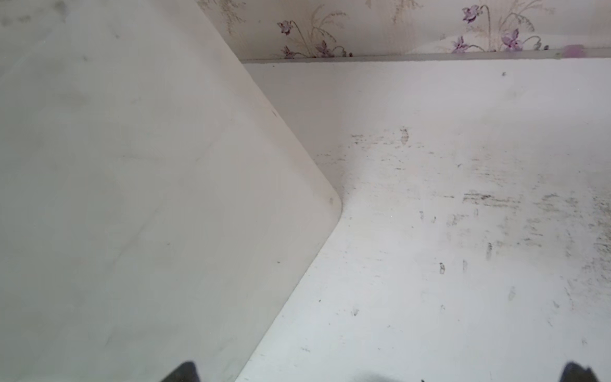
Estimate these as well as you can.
The additional distance from the camera to the spot at pixel <175, 26>, beyond the spot at pixel <4, 33>, is 3.3 cm.
The camera is separated from the spot at pixel <2, 377> by 18.2 cm.
In the depth comparison of the spot at pixel <307, 186> and the spot at pixel <60, 174>, the closer one is the spot at pixel <60, 174>.
From the spot at pixel <4, 33> to the spot at pixel <175, 26> it is 5.6 cm.
The distance from the camera to the spot at pixel <262, 177> is 24.0 cm.
The spot at pixel <525, 290> appears at a camera distance of 23.3 cm.
From the spot at pixel <525, 290> to the spot at pixel <307, 186> it is 18.0 cm.
